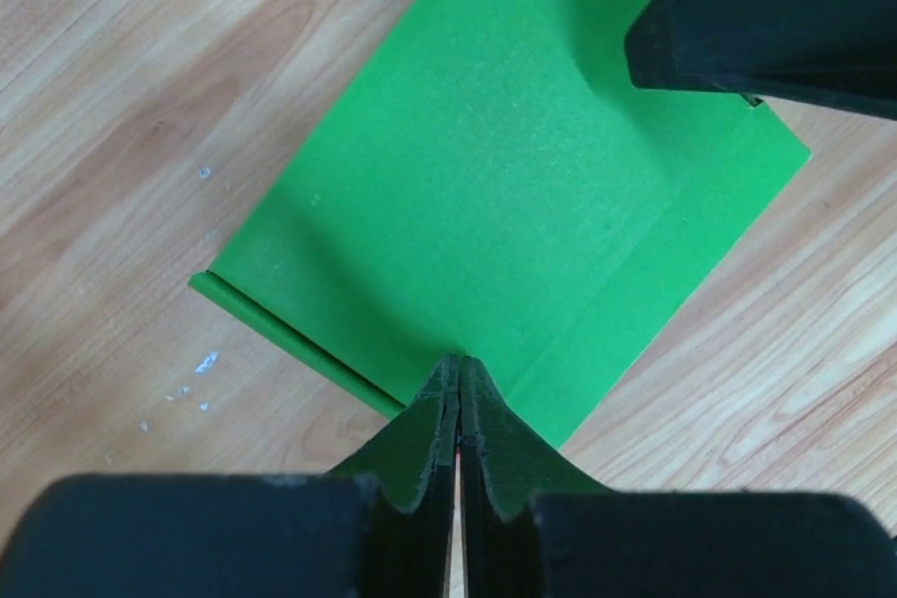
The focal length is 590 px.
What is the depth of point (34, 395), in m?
0.164
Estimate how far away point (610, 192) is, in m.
0.148
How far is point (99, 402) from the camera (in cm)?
16.7
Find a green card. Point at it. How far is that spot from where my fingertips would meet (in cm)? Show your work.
Where the fingertips would meet: at (458, 369), depth ≈ 14.9 cm
Green card: at (510, 203), depth ≈ 14.6 cm
Forward = object depth - fingertip depth = 14.6 - 14.9 = -0.3 cm
Right of the fingertips ≈ 1.3 cm
Down from the fingertips ≈ -4.2 cm
Distance = √(forward² + right² + down²) = √((-0.3)² + 1.3² + (-4.2)²) = 4.4 cm
